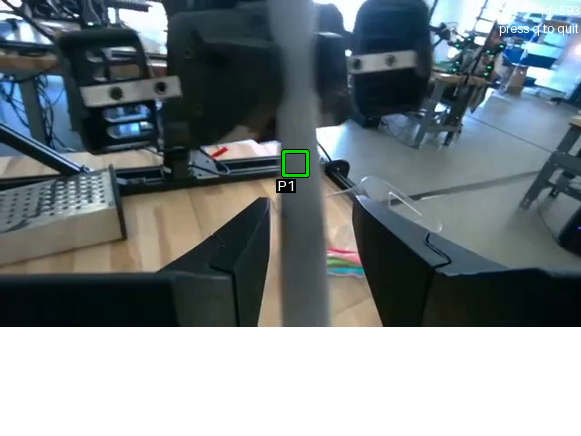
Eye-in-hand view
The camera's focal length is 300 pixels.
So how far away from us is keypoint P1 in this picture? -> about 9.9 centimeters
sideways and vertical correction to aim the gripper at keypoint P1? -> left 0.8 centimeters; up 2.0 centimeters
